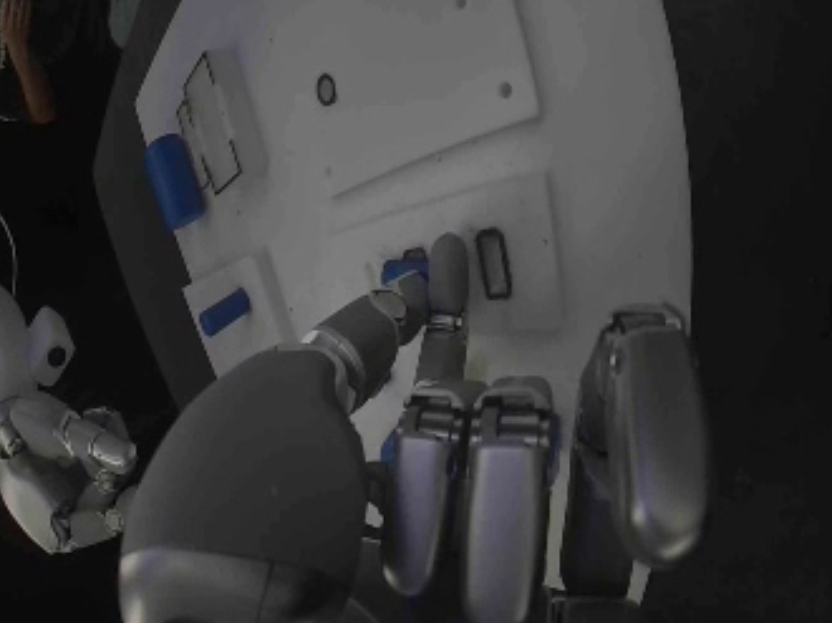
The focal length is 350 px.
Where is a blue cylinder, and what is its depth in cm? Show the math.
Location: (170, 167)
Edges: (161, 136), (186, 224)
Span in the image = sqrt((186 - 161)^2 + (224 - 136)^2) = 91 px
Actual span ≈ 6.0 cm
Depth = focal length * actual span / span in the image = 350 * 6.0 / 91 = 23.1 cm
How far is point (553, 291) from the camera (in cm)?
11.9
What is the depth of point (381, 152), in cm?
14.0
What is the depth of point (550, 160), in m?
0.109
